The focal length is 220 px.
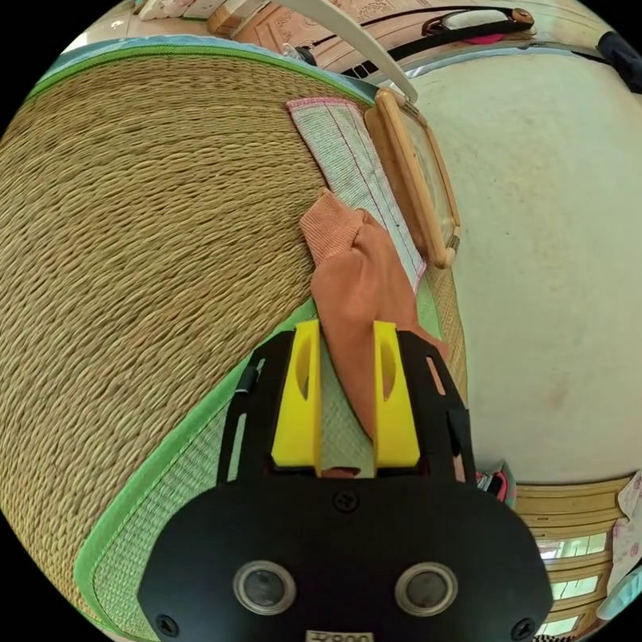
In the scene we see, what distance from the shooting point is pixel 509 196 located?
497mm

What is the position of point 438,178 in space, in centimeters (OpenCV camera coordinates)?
(34.2, -44.0, 54.1)

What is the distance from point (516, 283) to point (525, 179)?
1.229ft

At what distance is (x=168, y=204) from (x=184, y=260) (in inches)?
1.64

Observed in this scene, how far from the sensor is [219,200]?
0.151 metres

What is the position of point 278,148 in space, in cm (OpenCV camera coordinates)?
(-4.8, -17.5, 19.0)

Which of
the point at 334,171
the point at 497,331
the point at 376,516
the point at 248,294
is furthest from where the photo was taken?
the point at 497,331

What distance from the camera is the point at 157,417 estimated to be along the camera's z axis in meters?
0.111

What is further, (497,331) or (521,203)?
(497,331)

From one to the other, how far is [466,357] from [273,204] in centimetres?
101.1

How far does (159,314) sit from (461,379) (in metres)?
0.987

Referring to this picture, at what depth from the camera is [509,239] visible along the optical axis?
1.851 ft

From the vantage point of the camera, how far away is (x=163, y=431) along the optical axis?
112mm

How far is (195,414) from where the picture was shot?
128 millimetres

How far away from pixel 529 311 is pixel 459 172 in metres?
0.577

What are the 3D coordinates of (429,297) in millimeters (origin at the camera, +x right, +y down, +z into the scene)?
(269, -61, 513)

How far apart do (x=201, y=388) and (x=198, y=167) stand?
0.159 meters

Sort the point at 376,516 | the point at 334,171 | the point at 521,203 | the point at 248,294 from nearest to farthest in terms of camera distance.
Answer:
the point at 376,516
the point at 248,294
the point at 334,171
the point at 521,203

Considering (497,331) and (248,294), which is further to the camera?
(497,331)

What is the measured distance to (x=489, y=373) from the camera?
842 mm

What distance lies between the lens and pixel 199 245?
0.141 meters

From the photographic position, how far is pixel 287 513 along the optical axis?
4.3 cm

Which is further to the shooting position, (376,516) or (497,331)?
(497,331)
